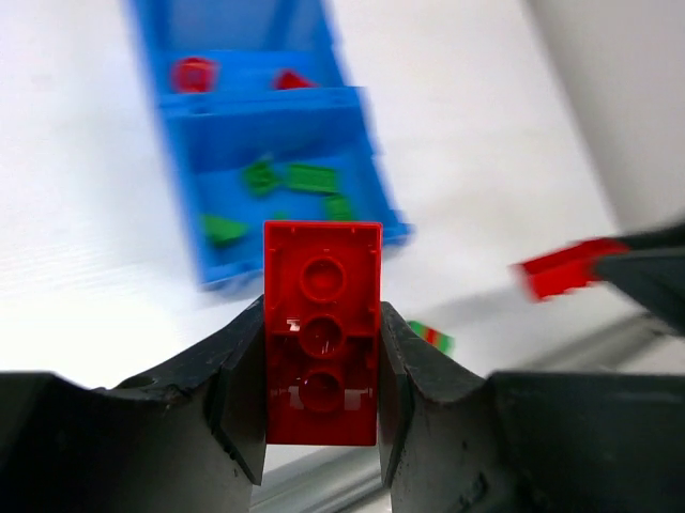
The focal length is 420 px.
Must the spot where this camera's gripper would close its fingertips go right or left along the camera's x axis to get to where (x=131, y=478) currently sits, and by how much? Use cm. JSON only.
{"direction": "left", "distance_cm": 2.1}

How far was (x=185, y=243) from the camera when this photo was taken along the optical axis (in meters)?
0.428

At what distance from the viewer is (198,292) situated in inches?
16.57

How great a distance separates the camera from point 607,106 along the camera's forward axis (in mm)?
750

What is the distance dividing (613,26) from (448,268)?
550 mm

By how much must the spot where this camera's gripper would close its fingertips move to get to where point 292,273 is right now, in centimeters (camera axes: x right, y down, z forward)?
(-0.8, -1.3, -2.9)

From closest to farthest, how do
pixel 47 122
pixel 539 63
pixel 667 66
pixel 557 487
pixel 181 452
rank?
pixel 557 487
pixel 181 452
pixel 47 122
pixel 667 66
pixel 539 63

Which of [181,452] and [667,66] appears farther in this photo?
[667,66]

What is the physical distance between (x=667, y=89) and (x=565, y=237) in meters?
0.289

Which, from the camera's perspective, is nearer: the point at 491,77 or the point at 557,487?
the point at 557,487

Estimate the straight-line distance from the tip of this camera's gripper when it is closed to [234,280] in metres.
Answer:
0.239

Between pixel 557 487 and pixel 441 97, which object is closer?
pixel 557 487

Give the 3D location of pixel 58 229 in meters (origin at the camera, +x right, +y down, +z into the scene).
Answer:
(-0.264, -0.029, 0.386)

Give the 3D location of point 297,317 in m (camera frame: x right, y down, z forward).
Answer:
(-0.013, 0.017, 0.123)

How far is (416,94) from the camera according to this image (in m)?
0.617

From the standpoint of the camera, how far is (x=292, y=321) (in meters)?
0.123

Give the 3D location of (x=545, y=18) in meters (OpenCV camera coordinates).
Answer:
(0.399, -0.476, 0.818)

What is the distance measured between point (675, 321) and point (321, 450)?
328 mm

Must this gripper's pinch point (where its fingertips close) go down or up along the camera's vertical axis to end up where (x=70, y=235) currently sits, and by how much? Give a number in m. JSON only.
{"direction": "up", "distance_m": 0.040}

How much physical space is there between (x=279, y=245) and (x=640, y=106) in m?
0.823

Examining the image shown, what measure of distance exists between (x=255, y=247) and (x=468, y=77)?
464 millimetres

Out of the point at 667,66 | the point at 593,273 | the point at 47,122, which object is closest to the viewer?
the point at 593,273

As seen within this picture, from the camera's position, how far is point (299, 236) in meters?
0.119

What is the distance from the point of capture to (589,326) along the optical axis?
63.4 cm

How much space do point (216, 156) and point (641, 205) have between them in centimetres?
72.0

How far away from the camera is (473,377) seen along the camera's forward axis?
0.079 metres

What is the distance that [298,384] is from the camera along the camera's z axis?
4.80 inches
